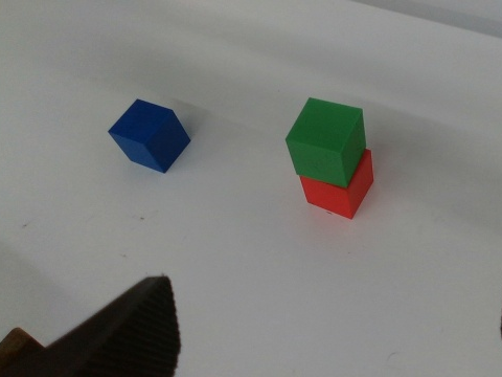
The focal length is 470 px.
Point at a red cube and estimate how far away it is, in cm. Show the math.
Position in the image: (338, 199)
Edges: (310, 203), (372, 178)
Size in the image = √((372 - 310)² + (203 - 178)²) = 67 px
Actual size ≈ 6.3 cm
Distance from the camera = focal length × actual size / size in the image = 470 × 6.3 / 67 = 44.2 cm
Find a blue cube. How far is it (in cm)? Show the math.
Position in the image: (147, 132)
Edges: (125, 112), (176, 158)
Size in the image = √((176 - 125)² + (158 - 112)²) = 69 px
Actual size ≈ 6.8 cm
Distance from the camera = focal length × actual size / size in the image = 470 × 6.8 / 69 = 46.3 cm
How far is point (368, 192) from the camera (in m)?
0.45
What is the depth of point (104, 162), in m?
0.51
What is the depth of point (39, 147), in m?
0.54
